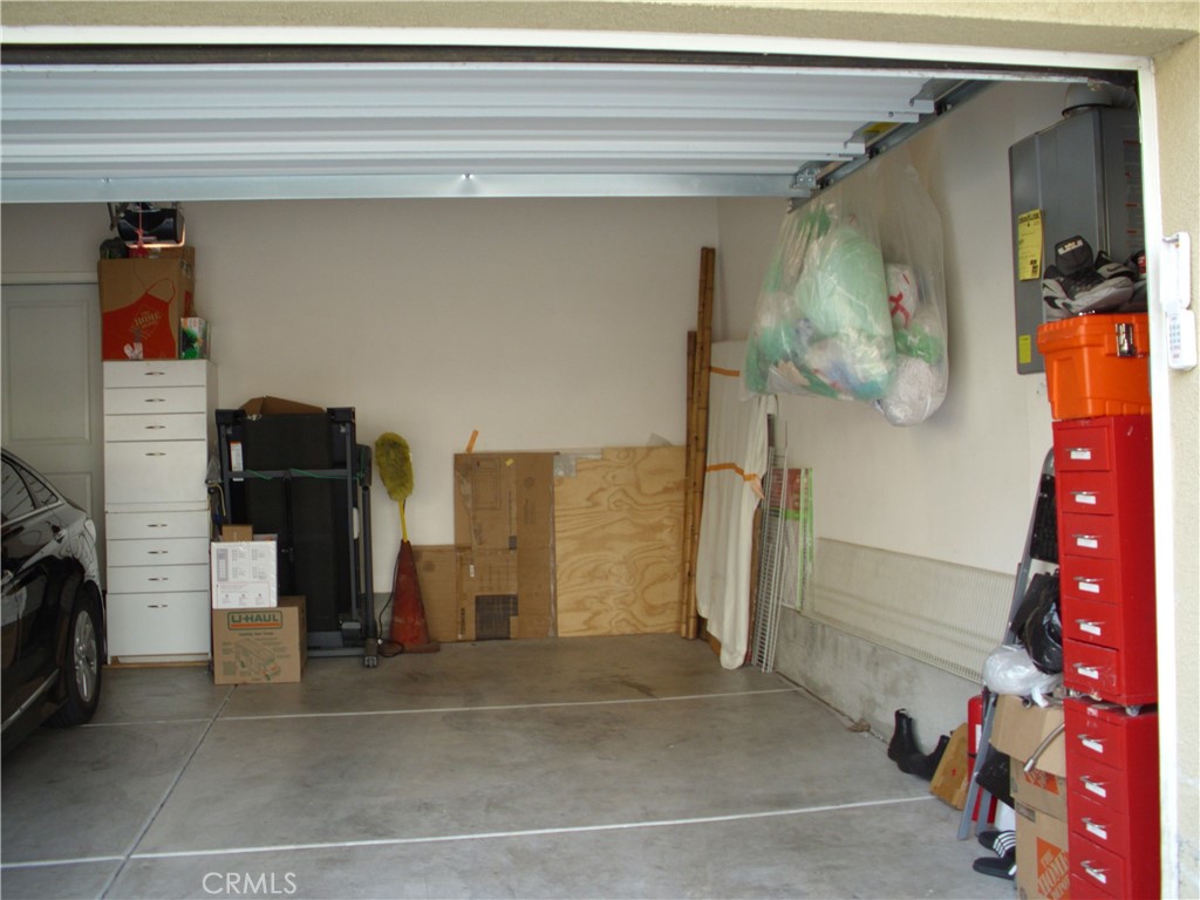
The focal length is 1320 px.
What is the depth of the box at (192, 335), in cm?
784.8
